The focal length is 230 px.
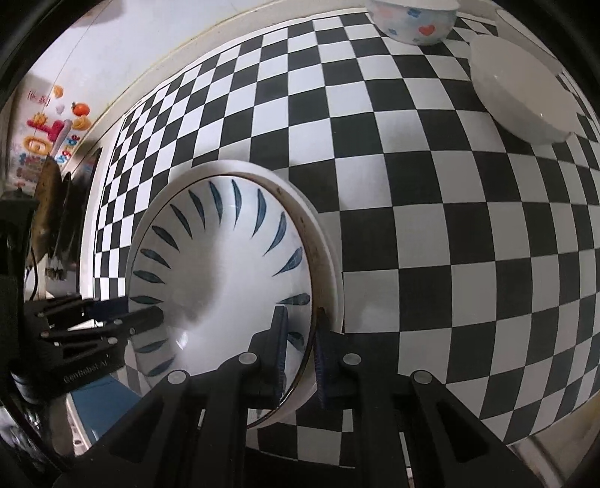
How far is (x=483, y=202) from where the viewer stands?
0.135 metres

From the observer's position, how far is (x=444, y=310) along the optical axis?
139 mm

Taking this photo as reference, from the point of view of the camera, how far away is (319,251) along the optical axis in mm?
119

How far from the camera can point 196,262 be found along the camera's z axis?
168mm

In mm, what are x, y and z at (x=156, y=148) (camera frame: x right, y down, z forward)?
(-207, -151, 260)

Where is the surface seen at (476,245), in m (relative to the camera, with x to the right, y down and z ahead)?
(0.130, -0.007, 0.135)

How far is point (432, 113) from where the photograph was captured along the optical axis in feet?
0.500

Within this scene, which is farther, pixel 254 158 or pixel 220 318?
pixel 254 158

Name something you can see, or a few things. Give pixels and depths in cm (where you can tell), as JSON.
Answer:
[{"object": "plain white bowl", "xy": [521, 93]}, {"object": "larger cream plate", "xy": [330, 264], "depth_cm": 11.7}, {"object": "heart-patterned bowl", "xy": [412, 20]}]

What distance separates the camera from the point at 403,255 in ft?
0.501

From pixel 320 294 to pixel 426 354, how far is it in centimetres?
9.9

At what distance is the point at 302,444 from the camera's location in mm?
156

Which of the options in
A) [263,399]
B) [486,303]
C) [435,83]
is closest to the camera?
[263,399]

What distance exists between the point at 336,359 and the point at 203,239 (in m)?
0.134

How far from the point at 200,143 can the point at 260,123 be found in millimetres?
80

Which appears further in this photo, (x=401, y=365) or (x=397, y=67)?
(x=397, y=67)

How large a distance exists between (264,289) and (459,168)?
0.174 m

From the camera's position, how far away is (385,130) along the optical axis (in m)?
0.165
